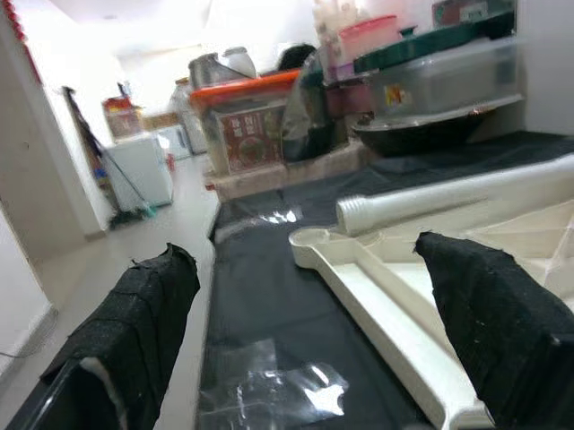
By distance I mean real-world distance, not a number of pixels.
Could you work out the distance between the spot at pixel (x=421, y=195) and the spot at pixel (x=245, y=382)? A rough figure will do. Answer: About 354 mm.
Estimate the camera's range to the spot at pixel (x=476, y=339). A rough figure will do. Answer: About 78 mm.
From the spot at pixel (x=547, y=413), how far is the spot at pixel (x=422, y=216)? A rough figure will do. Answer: About 485 mm.
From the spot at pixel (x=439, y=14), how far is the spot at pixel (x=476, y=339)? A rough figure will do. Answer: About 1266 mm.
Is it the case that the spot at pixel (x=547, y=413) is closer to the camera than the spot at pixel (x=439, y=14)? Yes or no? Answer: Yes.
